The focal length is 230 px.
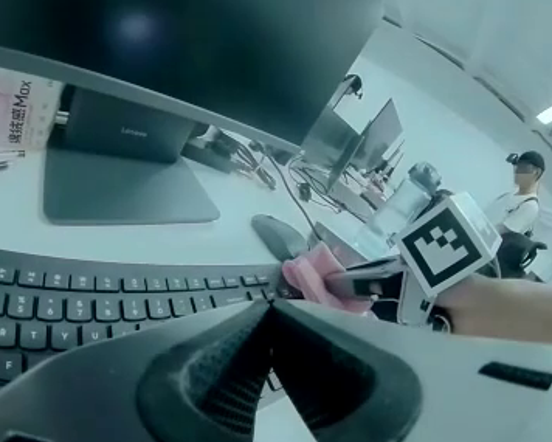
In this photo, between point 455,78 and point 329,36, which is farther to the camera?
point 455,78

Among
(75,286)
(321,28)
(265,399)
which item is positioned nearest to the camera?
(75,286)

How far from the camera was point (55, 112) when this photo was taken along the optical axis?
0.627 feet

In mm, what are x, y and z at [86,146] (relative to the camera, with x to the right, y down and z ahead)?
(-243, -89, 238)

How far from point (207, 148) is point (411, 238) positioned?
38.6 cm

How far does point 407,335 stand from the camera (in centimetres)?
7.5

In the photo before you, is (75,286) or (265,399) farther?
(265,399)

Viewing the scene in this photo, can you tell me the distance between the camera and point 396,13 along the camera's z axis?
297.2cm

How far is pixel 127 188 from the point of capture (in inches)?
9.88

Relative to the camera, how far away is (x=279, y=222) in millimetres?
378

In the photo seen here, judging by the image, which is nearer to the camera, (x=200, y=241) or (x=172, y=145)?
(x=200, y=241)

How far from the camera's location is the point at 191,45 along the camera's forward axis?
0.183m

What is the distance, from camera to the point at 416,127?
11.814 ft

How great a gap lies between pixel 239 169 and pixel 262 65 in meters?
0.273

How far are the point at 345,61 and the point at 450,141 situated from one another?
4.403 metres

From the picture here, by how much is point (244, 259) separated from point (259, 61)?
251 mm

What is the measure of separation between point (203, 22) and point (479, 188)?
485.9 cm

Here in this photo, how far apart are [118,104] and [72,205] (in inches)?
5.43

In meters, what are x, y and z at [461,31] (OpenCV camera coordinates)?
(2.959, -2.823, 2.386)

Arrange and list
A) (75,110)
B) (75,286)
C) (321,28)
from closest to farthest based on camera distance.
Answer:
(75,286), (75,110), (321,28)

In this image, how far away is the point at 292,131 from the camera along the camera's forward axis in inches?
14.90

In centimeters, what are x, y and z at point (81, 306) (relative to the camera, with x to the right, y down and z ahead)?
(-12.8, 6.1, 12.7)

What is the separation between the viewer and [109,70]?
15.1cm
